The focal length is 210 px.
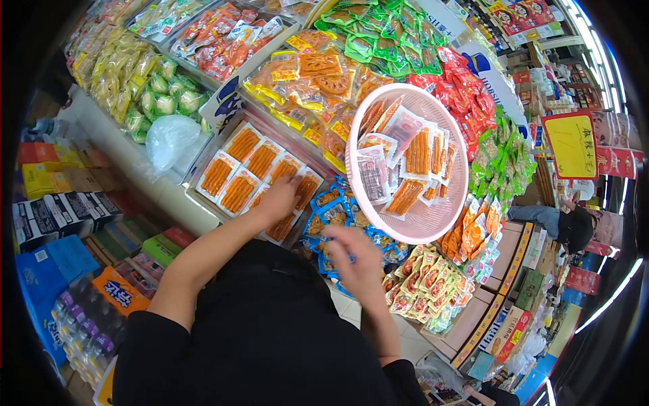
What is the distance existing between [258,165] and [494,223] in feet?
2.486

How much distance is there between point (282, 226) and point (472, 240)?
0.554 metres

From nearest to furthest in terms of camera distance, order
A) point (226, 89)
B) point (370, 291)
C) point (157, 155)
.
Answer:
point (370, 291) < point (226, 89) < point (157, 155)

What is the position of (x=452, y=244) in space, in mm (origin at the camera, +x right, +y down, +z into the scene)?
(358, 98, 546)

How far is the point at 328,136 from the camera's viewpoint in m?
0.398

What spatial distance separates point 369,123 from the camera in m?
0.360

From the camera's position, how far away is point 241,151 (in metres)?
0.475

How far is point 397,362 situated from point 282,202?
380 mm

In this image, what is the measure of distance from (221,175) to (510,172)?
0.858 metres

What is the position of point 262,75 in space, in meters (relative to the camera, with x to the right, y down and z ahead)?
(-0.143, -0.277, 0.342)

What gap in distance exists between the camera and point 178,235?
1.027m

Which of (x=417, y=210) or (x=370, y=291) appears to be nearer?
(x=370, y=291)

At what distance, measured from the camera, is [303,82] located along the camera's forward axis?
0.354 meters

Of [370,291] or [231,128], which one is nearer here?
[370,291]

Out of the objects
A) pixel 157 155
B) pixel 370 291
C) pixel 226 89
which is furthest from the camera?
pixel 157 155

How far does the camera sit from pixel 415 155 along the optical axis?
37.8 cm

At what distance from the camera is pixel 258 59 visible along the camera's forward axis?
33.0 centimetres

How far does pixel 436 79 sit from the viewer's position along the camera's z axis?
413 mm

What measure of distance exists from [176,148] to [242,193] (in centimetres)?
20.6

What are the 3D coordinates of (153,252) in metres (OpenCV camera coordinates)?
(-0.872, 0.200, 0.719)

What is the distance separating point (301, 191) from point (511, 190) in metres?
0.724

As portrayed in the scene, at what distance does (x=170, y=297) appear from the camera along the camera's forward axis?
214 mm
